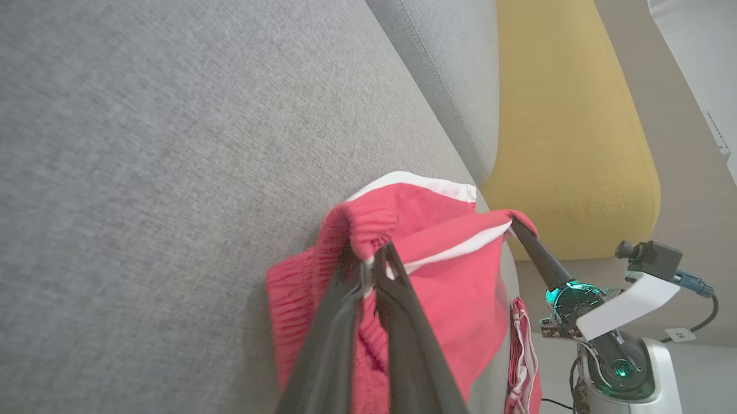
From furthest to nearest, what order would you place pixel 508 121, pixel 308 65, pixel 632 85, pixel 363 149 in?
pixel 632 85 > pixel 508 121 > pixel 363 149 > pixel 308 65

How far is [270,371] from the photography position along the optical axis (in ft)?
0.389

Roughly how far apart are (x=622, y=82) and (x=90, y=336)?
43.97 inches

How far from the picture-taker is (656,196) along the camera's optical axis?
0.595 m

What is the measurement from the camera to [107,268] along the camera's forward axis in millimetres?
81

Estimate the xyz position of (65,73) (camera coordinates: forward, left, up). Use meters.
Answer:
(0.077, 0.089, 0.043)

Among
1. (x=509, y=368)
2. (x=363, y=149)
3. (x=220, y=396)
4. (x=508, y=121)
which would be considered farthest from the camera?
(x=508, y=121)

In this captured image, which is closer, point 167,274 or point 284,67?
point 167,274

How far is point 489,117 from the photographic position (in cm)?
68.1

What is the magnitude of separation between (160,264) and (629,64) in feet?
5.189

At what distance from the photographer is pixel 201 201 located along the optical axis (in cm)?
10.4

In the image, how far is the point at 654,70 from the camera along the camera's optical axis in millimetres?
975

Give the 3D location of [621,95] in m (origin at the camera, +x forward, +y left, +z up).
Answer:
(0.716, -0.673, 0.332)

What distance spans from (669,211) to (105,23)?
3.798 ft

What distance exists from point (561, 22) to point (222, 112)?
1.263 meters

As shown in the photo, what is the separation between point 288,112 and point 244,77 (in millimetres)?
25

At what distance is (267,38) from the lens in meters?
0.137

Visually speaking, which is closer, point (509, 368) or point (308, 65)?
point (308, 65)

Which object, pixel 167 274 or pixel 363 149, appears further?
pixel 363 149

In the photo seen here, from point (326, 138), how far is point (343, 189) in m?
0.030

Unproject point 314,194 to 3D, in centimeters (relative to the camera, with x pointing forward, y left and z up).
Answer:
(14.7, 2.8, 1.3)

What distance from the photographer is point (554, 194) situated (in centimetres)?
66.9

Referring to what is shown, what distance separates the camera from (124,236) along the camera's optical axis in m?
0.085
